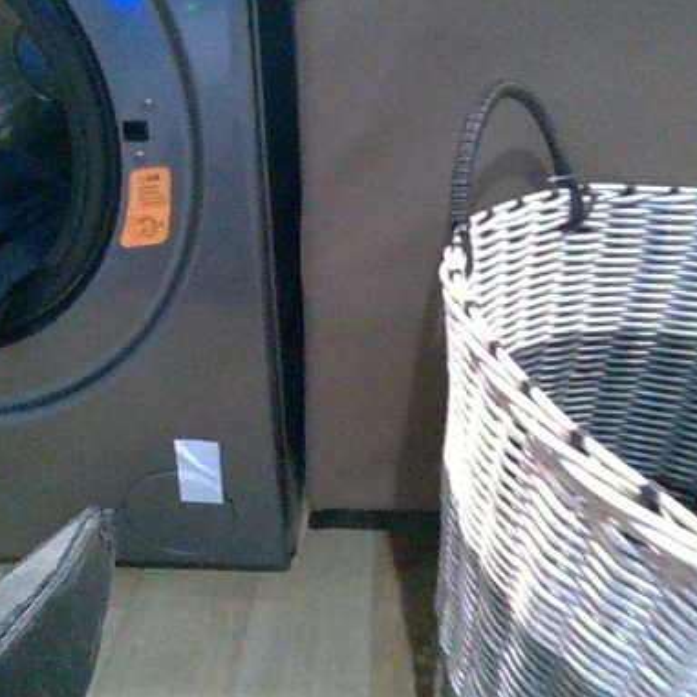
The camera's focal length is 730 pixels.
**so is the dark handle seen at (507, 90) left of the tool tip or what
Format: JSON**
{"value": false}

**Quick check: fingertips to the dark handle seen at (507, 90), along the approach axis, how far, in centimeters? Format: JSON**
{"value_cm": 42.6}

